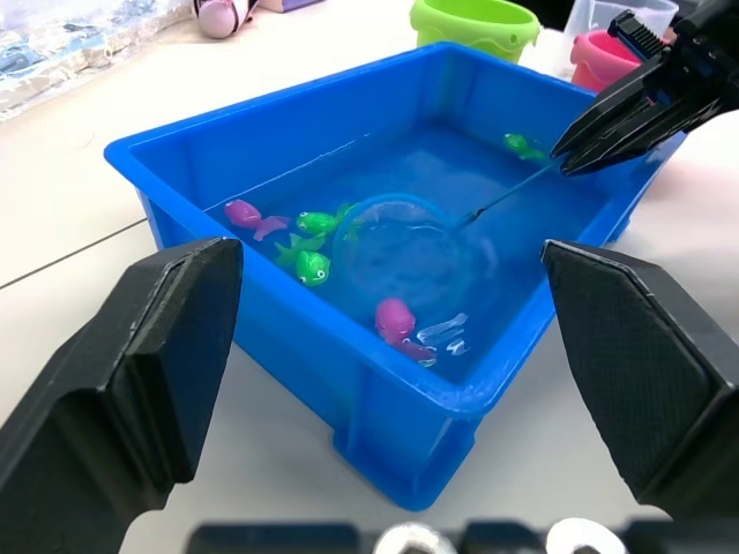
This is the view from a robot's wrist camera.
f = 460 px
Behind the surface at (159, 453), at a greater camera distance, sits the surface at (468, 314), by one hundred seventy millimetres.
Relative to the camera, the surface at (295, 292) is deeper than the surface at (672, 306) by eighty-five millimetres.
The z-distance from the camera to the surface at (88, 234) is two hundred seventy-one millimetres.
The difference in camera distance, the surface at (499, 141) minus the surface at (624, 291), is three hundred eight millimetres.
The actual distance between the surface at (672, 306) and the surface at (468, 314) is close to one hundred seventy-one millimetres.
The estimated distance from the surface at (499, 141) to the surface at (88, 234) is three hundred thirteen millimetres.
